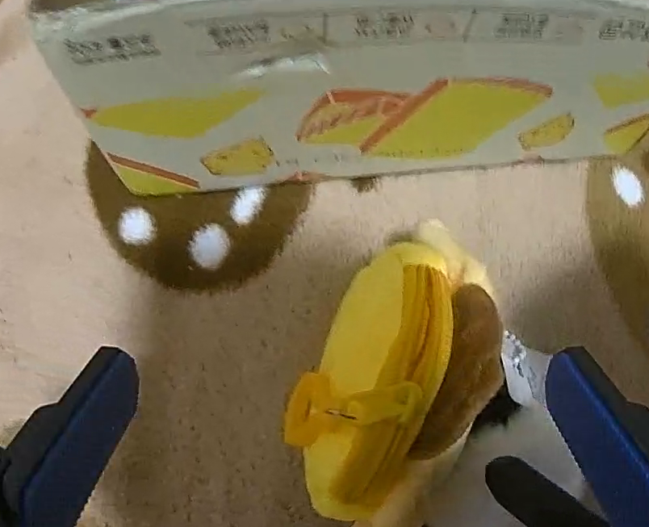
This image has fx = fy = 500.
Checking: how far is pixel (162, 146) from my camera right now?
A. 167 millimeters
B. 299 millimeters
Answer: A
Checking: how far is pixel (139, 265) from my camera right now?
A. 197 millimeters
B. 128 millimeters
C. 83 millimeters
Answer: A
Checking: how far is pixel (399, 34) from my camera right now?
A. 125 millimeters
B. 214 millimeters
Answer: A
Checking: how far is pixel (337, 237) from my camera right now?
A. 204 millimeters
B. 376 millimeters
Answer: A
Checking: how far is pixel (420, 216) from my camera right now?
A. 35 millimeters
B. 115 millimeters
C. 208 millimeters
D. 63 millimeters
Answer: C
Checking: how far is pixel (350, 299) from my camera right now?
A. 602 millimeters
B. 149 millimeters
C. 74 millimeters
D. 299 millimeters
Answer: B
